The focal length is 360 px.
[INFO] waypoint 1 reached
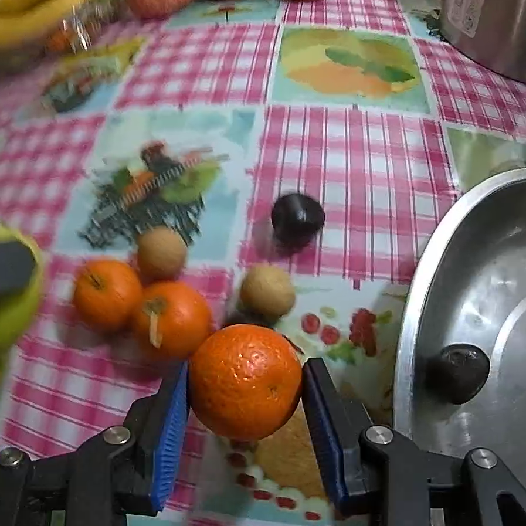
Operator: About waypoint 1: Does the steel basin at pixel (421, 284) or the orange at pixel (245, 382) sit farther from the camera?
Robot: The steel basin is deeper.
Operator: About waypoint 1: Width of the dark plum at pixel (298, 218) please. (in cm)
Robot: About 2.8cm.
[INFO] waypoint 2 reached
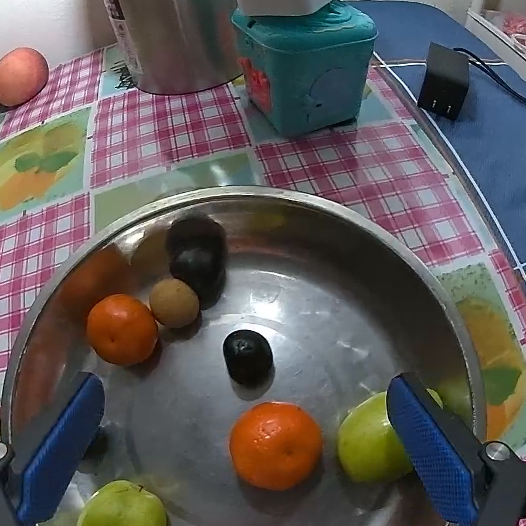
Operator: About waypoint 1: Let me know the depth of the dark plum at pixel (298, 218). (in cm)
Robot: Close to 16.8cm.
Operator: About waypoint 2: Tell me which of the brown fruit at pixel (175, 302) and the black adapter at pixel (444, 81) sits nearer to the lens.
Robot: The brown fruit, it seems.
